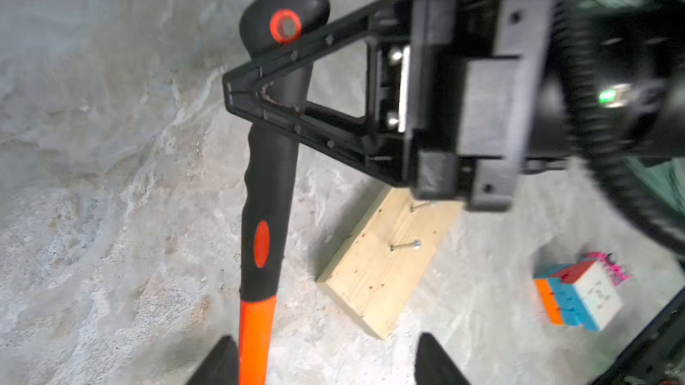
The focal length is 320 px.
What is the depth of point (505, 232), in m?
0.426
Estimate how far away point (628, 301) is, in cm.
45.6
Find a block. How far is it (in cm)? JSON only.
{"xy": [380, 268], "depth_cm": 32.1}
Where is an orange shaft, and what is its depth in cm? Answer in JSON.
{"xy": [253, 347], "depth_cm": 17.1}
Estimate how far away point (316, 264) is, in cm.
34.3
